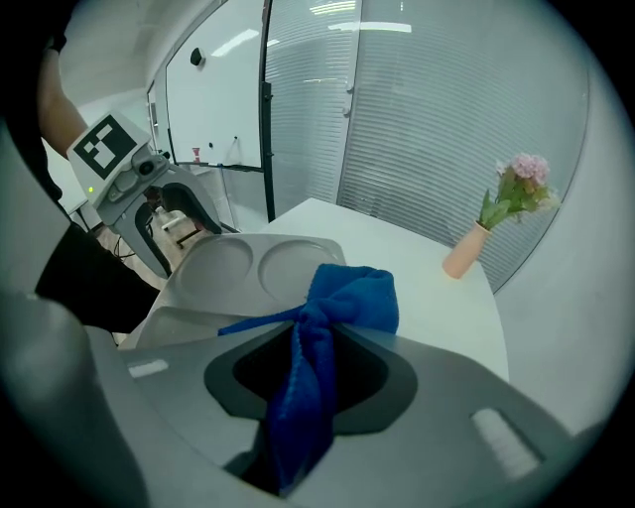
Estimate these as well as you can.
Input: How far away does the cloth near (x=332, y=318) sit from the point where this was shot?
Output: 10.3 centimeters from the camera.
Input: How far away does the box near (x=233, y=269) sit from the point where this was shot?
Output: 14.7 centimeters from the camera.
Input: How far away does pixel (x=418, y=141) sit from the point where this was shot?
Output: 45.5 centimeters from the camera.
